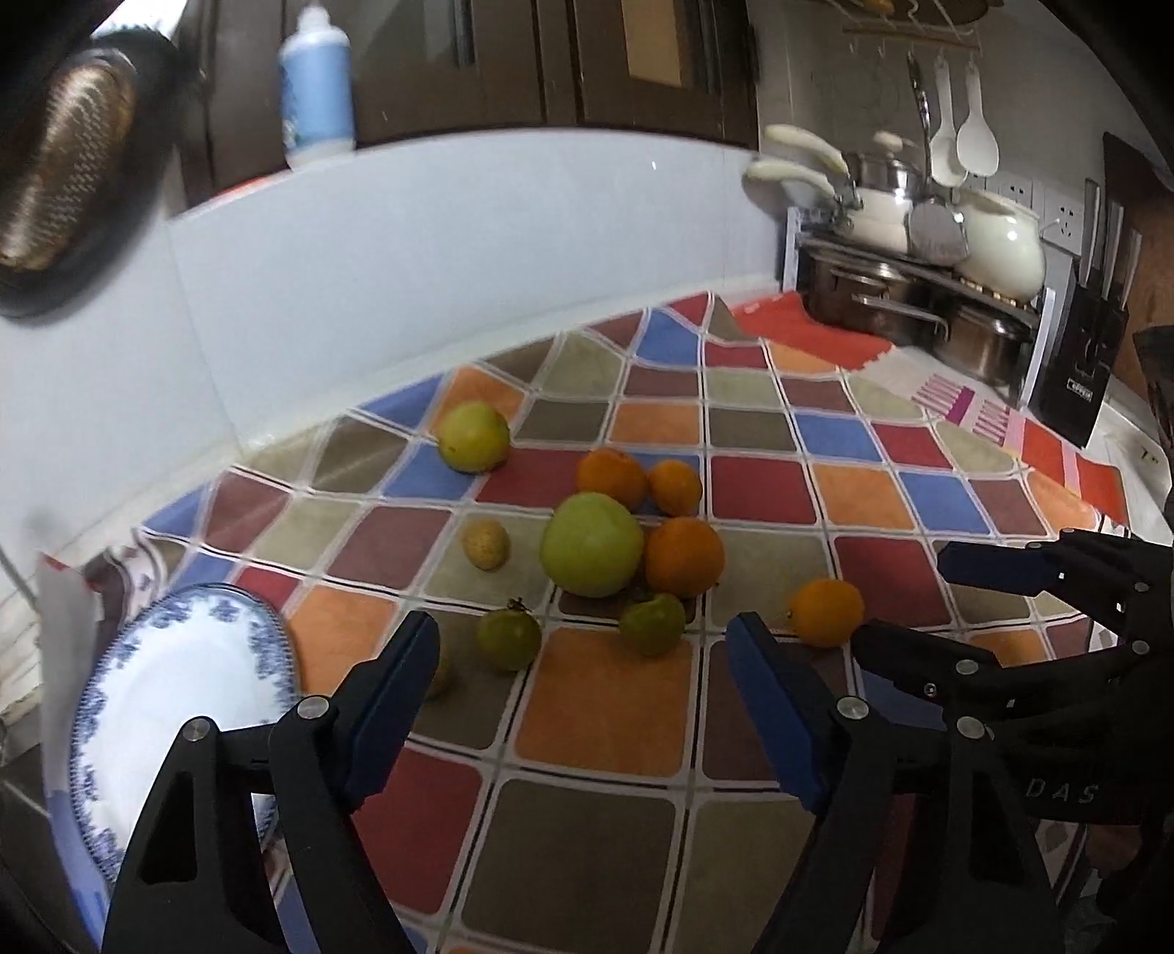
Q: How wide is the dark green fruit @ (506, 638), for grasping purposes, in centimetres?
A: Looks like 2.9 centimetres.
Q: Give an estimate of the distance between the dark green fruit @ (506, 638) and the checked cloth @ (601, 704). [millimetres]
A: Straight line: 49 millimetres.
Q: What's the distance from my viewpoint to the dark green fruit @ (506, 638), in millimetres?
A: Roughly 182 millimetres from the viewpoint.
